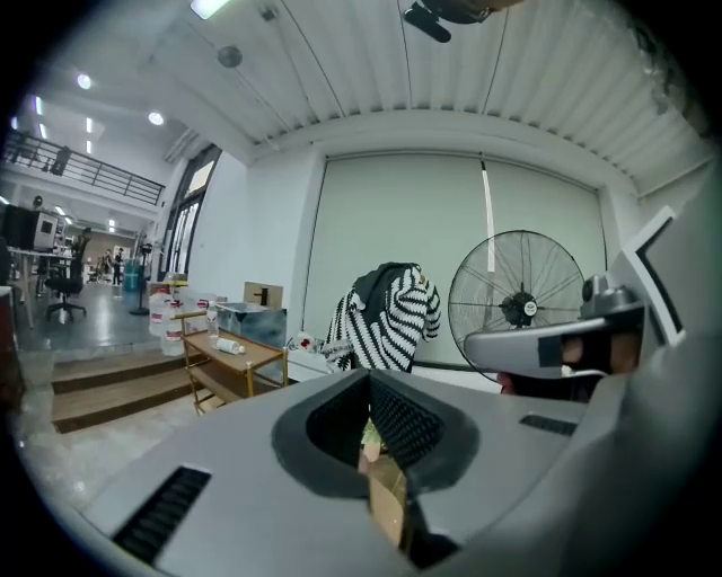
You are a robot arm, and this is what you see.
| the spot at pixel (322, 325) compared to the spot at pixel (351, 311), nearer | The spot at pixel (351, 311) |
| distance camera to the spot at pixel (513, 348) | 8 centimeters |
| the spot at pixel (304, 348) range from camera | 151 centimeters |
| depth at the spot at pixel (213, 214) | 197 centimeters |
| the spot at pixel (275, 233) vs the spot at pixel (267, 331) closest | The spot at pixel (267, 331) |
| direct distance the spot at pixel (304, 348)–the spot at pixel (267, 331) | 40 centimeters |
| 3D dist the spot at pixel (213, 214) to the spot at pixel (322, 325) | 242 centimeters |
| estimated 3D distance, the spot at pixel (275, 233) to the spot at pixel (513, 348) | 192 centimeters |
